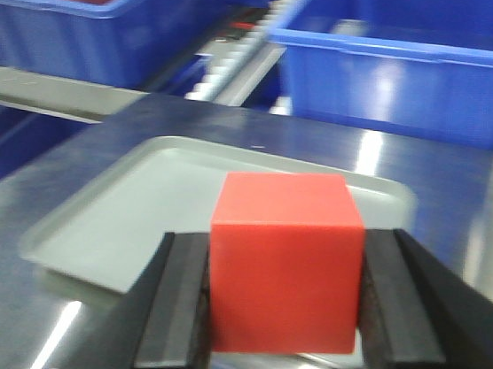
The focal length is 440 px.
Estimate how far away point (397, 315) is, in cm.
8.8
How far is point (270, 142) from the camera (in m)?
0.607
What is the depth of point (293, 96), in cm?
64.9
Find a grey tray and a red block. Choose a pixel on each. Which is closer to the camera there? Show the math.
Grey tray: pixel (122, 202), depth ≈ 49.3 cm
Red block: pixel (285, 277), depth ≈ 10.0 cm
Comparison: 10.0 < 49.3
Answer: red block
